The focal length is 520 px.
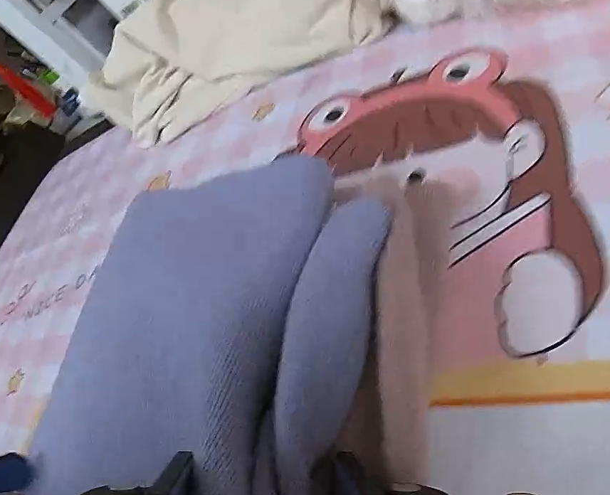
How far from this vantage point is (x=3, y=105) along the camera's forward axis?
2.435 ft

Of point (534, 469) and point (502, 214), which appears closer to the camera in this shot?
point (534, 469)

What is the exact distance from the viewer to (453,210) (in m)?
0.236

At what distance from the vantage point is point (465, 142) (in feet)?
0.851

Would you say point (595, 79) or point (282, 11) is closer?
point (595, 79)

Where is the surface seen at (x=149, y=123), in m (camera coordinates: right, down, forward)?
(-0.147, -0.123, 0.490)

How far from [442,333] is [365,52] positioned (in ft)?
0.818

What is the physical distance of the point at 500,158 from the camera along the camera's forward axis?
0.241 m

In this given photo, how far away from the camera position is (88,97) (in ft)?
1.742

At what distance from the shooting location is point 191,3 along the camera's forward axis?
454 mm

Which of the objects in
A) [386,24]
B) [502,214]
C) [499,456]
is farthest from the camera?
[386,24]

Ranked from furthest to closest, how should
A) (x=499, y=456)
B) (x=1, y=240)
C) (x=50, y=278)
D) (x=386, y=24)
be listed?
(x=1, y=240) → (x=50, y=278) → (x=386, y=24) → (x=499, y=456)

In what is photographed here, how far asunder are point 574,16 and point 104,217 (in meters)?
0.413

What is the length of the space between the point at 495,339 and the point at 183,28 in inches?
15.98

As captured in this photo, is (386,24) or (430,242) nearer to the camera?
(430,242)

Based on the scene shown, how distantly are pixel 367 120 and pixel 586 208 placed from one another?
0.156 meters

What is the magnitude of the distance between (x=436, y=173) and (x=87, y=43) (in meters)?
0.496

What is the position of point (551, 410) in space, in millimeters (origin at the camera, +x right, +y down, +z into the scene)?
(83, 51, 157)

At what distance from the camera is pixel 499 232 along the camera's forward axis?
21.5 centimetres

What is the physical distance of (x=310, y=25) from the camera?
39.4cm

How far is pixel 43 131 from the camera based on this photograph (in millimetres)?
723

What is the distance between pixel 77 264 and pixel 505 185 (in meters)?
0.362

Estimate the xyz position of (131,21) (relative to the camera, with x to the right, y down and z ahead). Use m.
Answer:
(-0.163, -0.229, 0.473)
